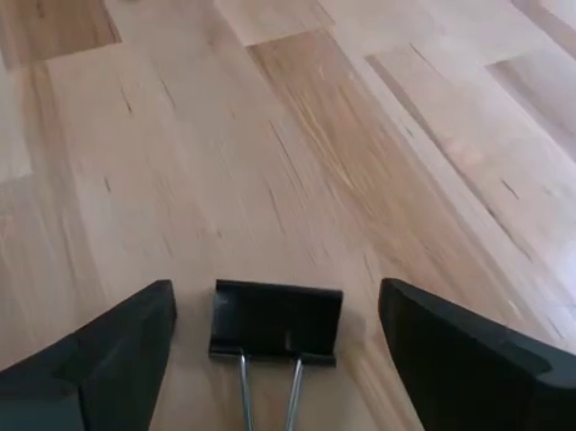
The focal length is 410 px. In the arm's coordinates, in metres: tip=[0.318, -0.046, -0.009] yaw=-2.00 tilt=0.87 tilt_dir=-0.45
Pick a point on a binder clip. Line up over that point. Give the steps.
Binder clip: pixel (277, 323)
Where the gripper would land: (282, 293)
Offset right in the picture ≈ -0.002 m
Offset up in the picture ≈ -0.010 m
Picture right, in the arm's axes = (cos(yaw), sin(yaw)) = (cos(-2.00), sin(-2.00)) = (-0.416, -0.909)
Picture up, in the arm's axes = (-sin(yaw), cos(yaw)) = (0.909, -0.416)
Move = offset right * picture right + offset up * picture up = -0.002 * (-0.416, -0.909) + (-0.010) * (0.909, -0.416) = (-0.008, 0.006) m
Target = tip + move = (0.318, -0.046) + (-0.008, 0.006) = (0.310, -0.040) m
Distance to move = sqrt((-0.008)^2 + 0.006^2) = 0.010 m
Lined up before moving (within 0.02 m)? 0.010 < 0.02, so yes
